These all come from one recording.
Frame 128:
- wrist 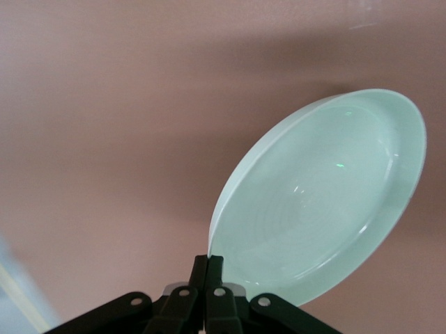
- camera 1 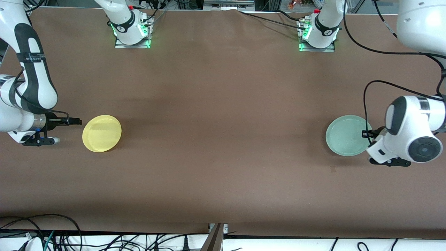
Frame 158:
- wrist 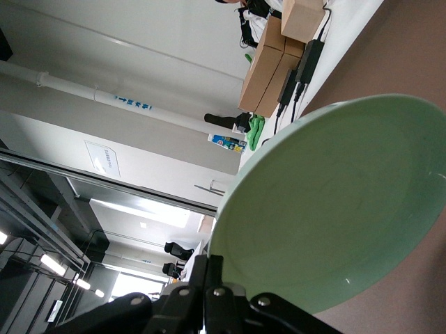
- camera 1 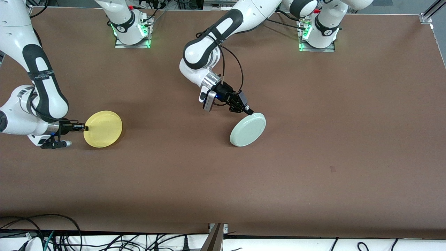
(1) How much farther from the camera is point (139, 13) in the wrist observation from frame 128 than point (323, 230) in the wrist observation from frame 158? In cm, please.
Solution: 6.1 cm
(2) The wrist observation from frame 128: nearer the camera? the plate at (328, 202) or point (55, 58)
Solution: the plate at (328, 202)
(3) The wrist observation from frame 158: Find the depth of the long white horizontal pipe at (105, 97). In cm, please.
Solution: 256.5 cm
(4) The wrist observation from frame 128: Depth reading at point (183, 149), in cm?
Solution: 33.8 cm
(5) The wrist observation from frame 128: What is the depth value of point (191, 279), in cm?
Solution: 13.2 cm
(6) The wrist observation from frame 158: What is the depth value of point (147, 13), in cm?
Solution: 216.6 cm
